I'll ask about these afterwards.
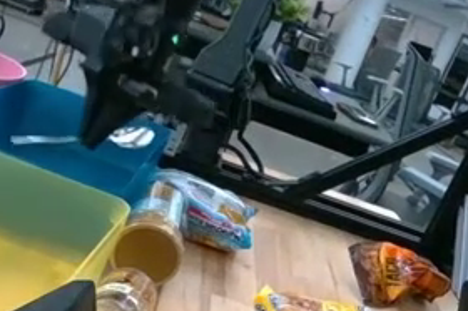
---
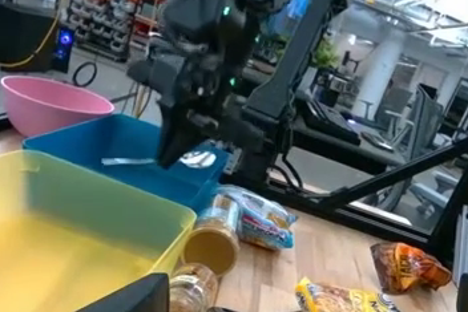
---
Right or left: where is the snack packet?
right
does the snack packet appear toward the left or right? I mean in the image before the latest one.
right
